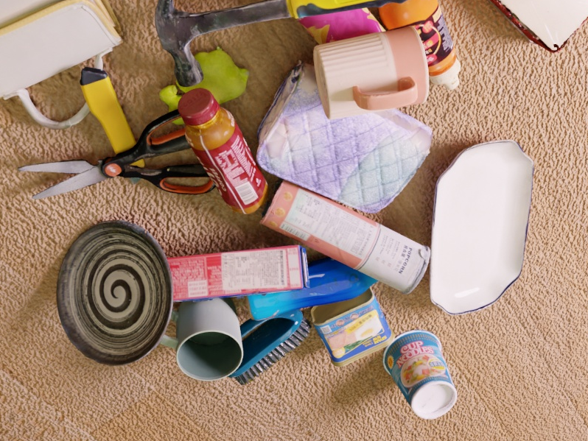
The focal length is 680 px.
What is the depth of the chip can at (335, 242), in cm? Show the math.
Edge pixels: (271, 201), (424, 275)
Physical size across the line of sight ≈ 21.9 cm
Size in the image = sqrt((424 - 271)^2 + (275 - 201)^2) = 170 px
Depth = focal length * physical size / size in the image = 680 * 21.9 / 170 = 87.6 cm
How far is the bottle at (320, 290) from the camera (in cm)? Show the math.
Edge pixels: (250, 308), (376, 279)
Physical size across the line of sight ≈ 17.7 cm
Size in the image = sqrt((376 - 250)^2 + (308 - 279)^2) = 129 px
Depth = focal length * physical size / size in the image = 680 * 17.7 / 129 = 93.3 cm
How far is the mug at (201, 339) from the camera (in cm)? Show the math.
Edge pixels: (203, 300), (203, 381)
Physical size across the line of sight ≈ 10.7 cm
Size in the image = 381 - 300 = 81 px
Depth = focal length * physical size / size in the image = 680 * 10.7 / 81 = 89.8 cm
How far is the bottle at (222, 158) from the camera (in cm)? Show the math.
Edge pixels: (188, 91), (259, 208)
Physical size across the line of sight ≈ 15.6 cm
Size in the image = sqrt((259 - 188)^2 + (208 - 91)^2) = 137 px
Depth = focal length * physical size / size in the image = 680 * 15.6 / 137 = 77.4 cm
